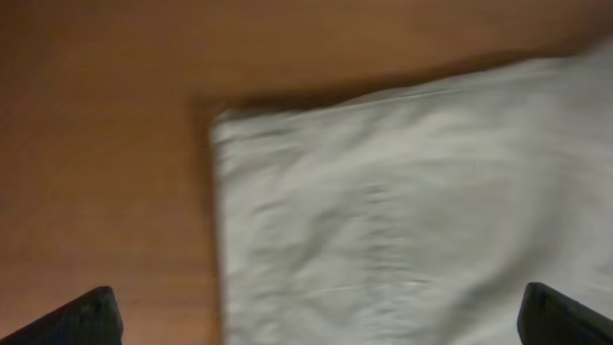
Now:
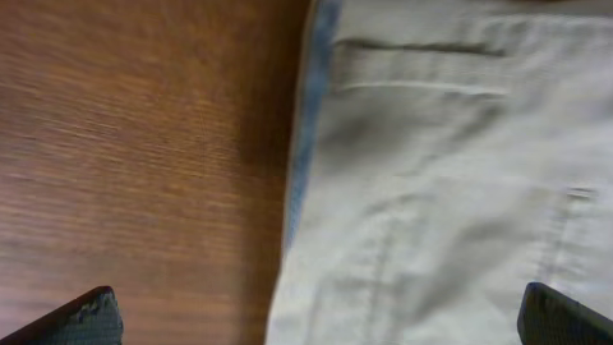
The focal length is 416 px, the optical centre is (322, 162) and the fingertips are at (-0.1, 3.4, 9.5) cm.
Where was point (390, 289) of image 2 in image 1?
[281, 252]
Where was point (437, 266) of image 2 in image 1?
[305, 237]
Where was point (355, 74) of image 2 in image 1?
[228, 152]
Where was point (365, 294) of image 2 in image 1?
[269, 257]
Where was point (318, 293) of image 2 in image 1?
[246, 259]
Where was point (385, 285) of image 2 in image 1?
[278, 251]
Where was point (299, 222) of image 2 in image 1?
[226, 226]
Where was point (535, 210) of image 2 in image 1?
[352, 201]
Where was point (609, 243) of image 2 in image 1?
[406, 213]
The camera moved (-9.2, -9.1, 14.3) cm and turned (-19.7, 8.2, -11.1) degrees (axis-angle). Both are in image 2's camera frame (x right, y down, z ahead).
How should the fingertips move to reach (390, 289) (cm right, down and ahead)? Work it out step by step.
In image 1: (281, 252)
Lens distortion: small
Corrected for the turn = (281, 252) rotated by (19.7, -8.2, 11.1) degrees = (217, 93)
Parallax in y = 93 - 289 = -196 px
Pixels from centre = 93 - 162 = -69 px
Depth = (focal length * move down - pixels from centre * move ahead) / parallax = (416 * (-9.1) - (-69) * 14.3) / (-196) = (-3785.6 - (-986.7)) / (-196) = -2798.9 / (-196) = 14.3 cm
Right of the camera = (x - centre x) * depth / focal length = (390 - 322) * 14.3 / 416 = 2.3 cm
Down from the camera = (y - centre y) * depth / focal length = (289 - 162) * 14.3 / 416 = 4.4 cm
Offset = (right, down, depth) - fingertips = (2.3, 4.4, 14.3) - (-0.1, 3.4, 9.5) = (2.4, 1.0, 4.8) cm
Between the fingers? no
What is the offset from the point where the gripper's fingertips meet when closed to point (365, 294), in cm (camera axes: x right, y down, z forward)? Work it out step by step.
In image 1: (269, 257)
Lens distortion: small
Corrected for the turn = (269, 257) rotated by (19.7, -8.2, 11.1) degrees = (204, 95)
Parallax in y = 95 - 294 = -199 px
Pixels from centre = 95 - 162 = -67 px
Depth = (focal length * move down - pixels from centre * move ahead) / parallax = (416 * (-9.1) - (-67) * 14.3) / (-199) = (-3785.6 - (-958.1)) / (-199) = -2827.5 / (-199) = 14.2 cm
Right of the camera = (x - centre x) * depth / focal length = (365 - 322) * 14.2 / 416 = 1.5 cm
Down from the camera = (y - centre y) * depth / focal length = (294 - 162) * 14.2 / 416 = 4.5 cm
Offset = (right, down, depth) - fingertips = (1.5, 4.5, 14.2) - (-0.1, 3.4, 9.5) = (1.6, 1.1, 4.7) cm
Between the fingers? no
